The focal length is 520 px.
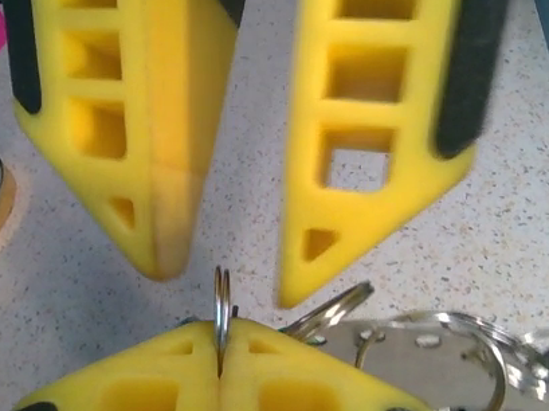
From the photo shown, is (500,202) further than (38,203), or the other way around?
(38,203)

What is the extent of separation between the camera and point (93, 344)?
32.4cm

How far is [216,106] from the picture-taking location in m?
0.114

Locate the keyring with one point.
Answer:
(220, 302)

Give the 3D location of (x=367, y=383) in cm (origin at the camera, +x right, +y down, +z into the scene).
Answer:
(1.2, 2.4, 7.4)

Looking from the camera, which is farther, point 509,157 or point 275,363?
point 509,157

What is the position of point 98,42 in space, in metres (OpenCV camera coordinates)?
(-0.028, -0.026, 0.080)

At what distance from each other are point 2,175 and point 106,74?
393 millimetres

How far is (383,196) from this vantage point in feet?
0.248

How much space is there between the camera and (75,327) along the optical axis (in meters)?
0.335

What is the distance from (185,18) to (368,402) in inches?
2.65

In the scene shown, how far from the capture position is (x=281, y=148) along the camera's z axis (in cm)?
40.1

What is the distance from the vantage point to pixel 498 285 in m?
0.298

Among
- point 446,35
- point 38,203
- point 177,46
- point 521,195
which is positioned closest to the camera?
point 446,35

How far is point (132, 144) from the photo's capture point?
81mm

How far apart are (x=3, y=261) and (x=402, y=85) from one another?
0.390 meters

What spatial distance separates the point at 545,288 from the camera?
0.959 feet

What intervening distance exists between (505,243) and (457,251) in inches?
1.03
